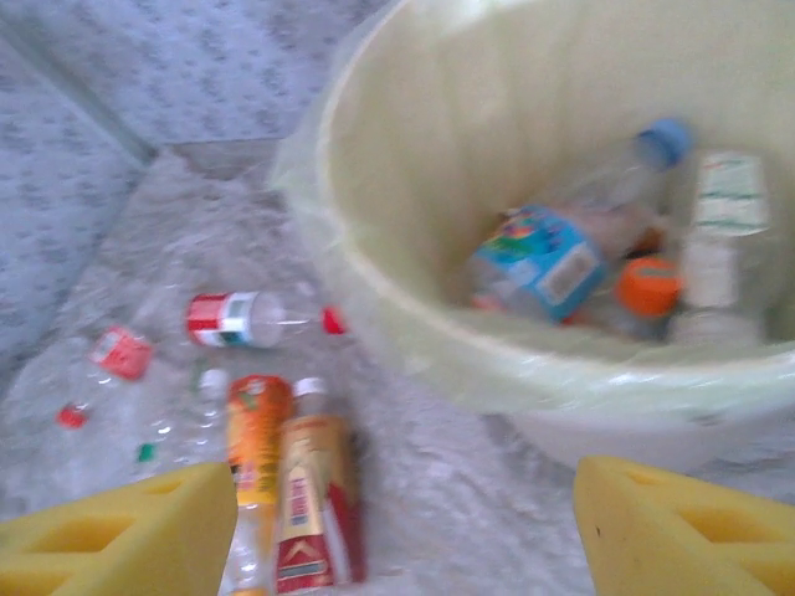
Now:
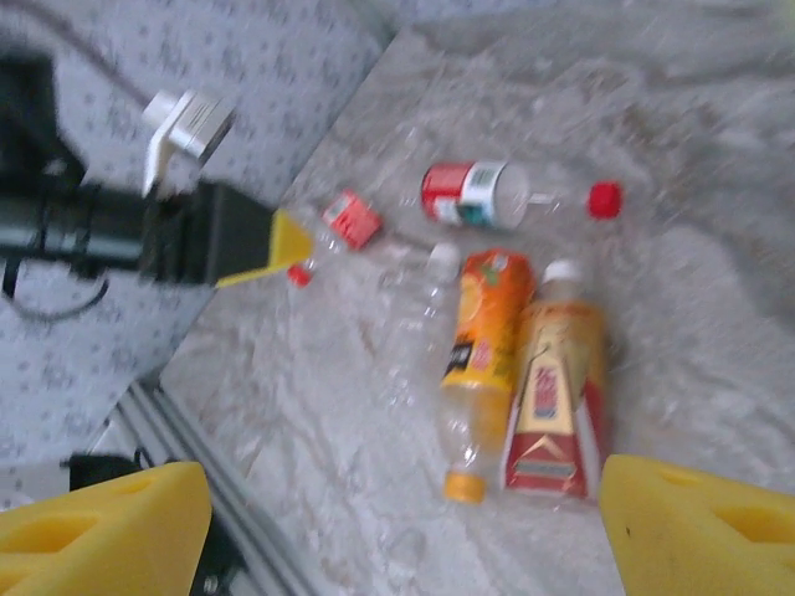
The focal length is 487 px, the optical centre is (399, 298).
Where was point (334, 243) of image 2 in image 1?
[109, 378]
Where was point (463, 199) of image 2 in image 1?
[222, 328]
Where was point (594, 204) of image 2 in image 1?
[330, 324]
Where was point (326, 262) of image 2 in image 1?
[101, 398]
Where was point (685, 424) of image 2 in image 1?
[412, 494]
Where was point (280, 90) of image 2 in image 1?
[32, 217]
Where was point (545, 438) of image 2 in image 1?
[302, 542]
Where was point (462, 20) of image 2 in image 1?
[218, 145]
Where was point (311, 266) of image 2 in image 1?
[85, 404]
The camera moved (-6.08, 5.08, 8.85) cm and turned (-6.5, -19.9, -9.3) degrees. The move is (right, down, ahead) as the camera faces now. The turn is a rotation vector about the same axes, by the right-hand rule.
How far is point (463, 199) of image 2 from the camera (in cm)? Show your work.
Match in image 1: (222, 328)
Lens distortion: small
With the camera's turn undone = (222, 328) rotated by (6.5, 19.9, 9.3) degrees = (400, 258)
Parallax in x = 400 - 463 = -63 px
Pixels from centre = 400 - 399 = 1 px
Depth = (focal length * move right - pixels from centre * move ahead) / parallax = (487 * (-6.08) - 1 * 8.85) / (-63) = (-2960.96 - 8.85) / (-63) = -2969.81 / (-63) = 47.1 cm
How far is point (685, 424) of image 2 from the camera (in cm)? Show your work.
Match in image 1: (412, 494)
Lens distortion: small
With the camera's turn undone = (412, 494) rotated by (6.5, 19.9, 9.3) degrees = (556, 455)
Parallax in x = 556 - 685 = -129 px
Pixels from centre = 556 - 399 = 157 px
Depth = (focal length * move right - pixels from centre * move ahead) / parallax = (487 * (-6.08) - 157 * 8.85) / (-129) = (-2960.96 - 1389.45) / (-129) = -4350.41 / (-129) = 33.7 cm
